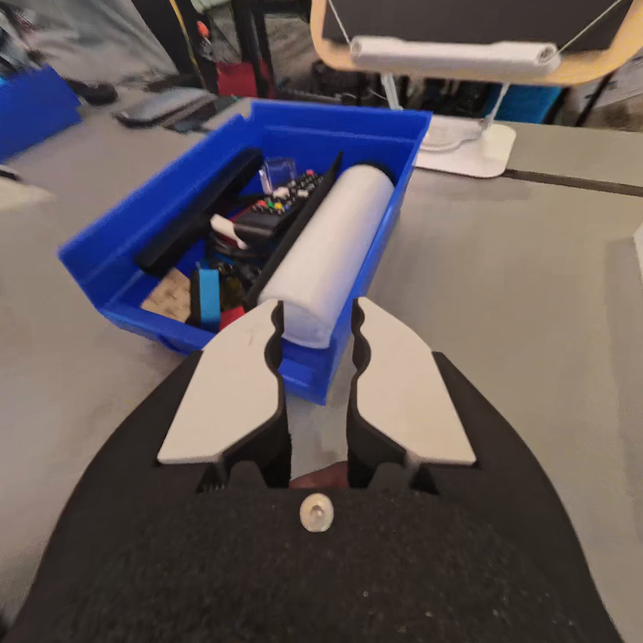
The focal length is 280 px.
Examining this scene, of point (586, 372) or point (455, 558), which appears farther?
point (586, 372)

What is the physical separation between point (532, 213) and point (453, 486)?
0.40 metres

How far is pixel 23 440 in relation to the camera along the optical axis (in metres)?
0.22

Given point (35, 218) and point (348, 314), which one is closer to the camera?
point (348, 314)

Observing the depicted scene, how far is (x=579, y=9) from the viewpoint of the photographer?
24.4 centimetres

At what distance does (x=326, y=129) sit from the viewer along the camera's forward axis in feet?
1.05

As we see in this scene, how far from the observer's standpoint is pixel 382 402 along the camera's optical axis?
0.246ft

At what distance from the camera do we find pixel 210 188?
283mm

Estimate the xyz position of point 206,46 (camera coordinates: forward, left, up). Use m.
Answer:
(1.126, 0.469, 1.125)

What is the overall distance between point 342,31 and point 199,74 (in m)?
1.11

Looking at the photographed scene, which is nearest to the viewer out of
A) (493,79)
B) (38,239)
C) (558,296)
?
(558,296)

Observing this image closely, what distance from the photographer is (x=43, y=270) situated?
1.116 feet

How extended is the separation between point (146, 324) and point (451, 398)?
0.21 meters

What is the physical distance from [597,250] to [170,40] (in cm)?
145.3

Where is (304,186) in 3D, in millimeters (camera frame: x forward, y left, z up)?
(306, 18, 151)

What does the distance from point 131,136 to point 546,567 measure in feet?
2.54

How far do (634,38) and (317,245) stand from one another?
33.5cm

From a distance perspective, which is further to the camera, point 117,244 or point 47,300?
point 47,300

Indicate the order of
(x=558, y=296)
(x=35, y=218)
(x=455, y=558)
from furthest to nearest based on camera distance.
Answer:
(x=35, y=218) → (x=558, y=296) → (x=455, y=558)

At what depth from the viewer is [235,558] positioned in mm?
44

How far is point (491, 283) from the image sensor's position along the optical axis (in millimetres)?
280

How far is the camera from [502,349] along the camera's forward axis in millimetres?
238

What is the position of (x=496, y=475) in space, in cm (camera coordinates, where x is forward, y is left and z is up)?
(5.9, -3.7, -3.3)
